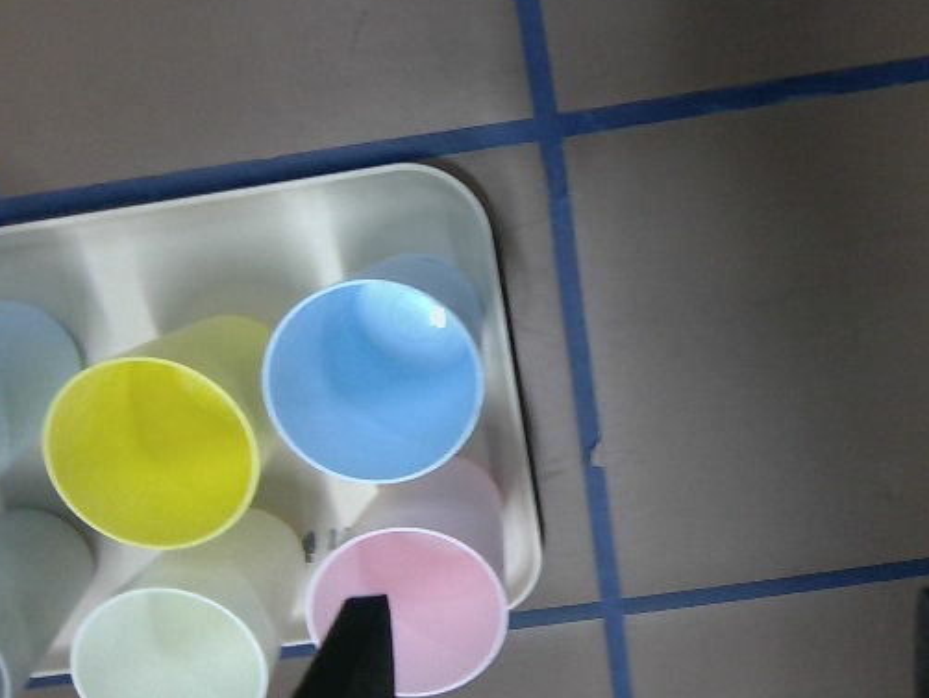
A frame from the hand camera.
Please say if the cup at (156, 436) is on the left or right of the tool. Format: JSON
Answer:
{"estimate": "left"}
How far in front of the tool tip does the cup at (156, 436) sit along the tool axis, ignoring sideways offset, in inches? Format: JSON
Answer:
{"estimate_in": 7.3}
